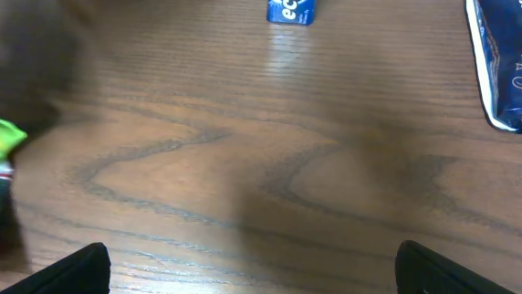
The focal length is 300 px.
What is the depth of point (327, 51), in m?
0.235
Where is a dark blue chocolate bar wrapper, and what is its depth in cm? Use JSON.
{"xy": [501, 22], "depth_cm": 21.4}
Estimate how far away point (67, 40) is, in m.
0.254
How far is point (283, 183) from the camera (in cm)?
20.1
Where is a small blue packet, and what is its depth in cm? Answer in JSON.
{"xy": [298, 11], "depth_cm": 23.3}
